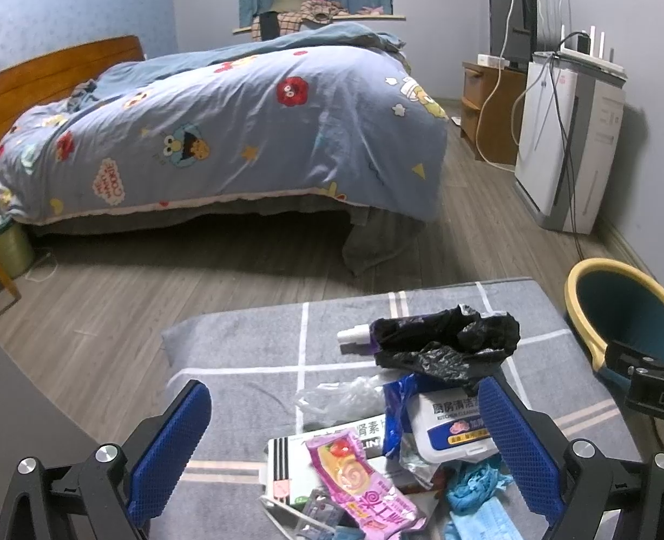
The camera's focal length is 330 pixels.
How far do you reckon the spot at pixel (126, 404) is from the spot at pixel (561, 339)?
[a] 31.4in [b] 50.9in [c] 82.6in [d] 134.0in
[a]
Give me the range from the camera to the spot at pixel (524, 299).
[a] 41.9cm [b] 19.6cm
[a]
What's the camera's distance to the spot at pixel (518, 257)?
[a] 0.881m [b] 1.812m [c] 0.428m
[a]
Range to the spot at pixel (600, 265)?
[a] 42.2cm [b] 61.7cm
[a]
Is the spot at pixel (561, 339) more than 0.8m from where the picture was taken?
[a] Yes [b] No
[b]
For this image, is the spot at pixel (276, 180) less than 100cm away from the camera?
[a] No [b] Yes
[b]
